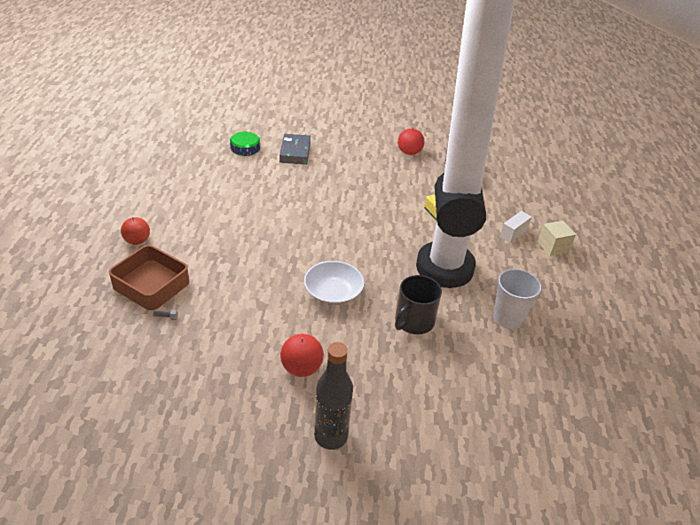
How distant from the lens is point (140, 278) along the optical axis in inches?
53.57

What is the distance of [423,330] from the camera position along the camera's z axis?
1289 mm

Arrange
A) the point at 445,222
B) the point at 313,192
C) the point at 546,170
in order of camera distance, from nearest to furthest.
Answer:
the point at 445,222 → the point at 313,192 → the point at 546,170

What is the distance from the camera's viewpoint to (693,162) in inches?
74.46

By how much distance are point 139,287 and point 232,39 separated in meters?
1.357

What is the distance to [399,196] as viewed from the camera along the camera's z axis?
1.661 meters

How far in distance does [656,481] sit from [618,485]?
0.071 meters

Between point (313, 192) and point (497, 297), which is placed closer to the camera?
point (497, 297)

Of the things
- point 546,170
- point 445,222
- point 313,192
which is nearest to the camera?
point 445,222

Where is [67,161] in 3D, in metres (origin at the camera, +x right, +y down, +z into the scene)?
(-0.762, -0.272, 1.682)

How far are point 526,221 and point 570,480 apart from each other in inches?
26.66

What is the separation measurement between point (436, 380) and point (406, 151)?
79.9 cm

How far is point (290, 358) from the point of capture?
1.149 meters

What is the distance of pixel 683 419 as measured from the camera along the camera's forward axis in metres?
1.178

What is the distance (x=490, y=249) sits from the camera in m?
1.518

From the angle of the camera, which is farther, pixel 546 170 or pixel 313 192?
pixel 546 170

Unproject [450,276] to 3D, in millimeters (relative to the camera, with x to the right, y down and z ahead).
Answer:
(223, 31, 1384)

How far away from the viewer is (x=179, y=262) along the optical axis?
1.351 meters

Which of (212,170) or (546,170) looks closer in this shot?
(212,170)

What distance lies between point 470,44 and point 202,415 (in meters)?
0.803

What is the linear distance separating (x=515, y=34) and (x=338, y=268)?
1.679m

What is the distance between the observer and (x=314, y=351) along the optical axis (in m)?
1.156

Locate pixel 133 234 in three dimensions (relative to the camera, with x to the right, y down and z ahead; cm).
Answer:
(-48.9, -6.3, 140.9)
